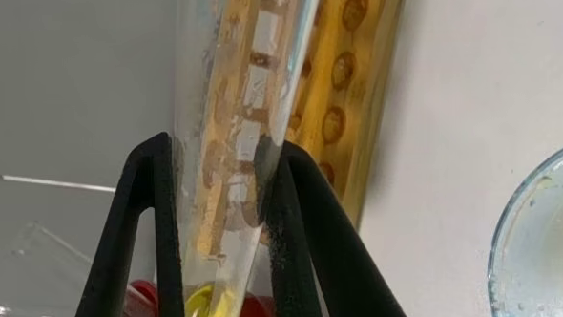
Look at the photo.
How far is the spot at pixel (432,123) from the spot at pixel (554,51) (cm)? 6.0 cm
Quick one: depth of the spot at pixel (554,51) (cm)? 26.3 cm
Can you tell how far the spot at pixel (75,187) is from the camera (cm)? 46.6 cm
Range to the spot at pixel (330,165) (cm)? 33.3 cm
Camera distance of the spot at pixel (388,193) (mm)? 318 mm
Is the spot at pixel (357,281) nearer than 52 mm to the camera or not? No
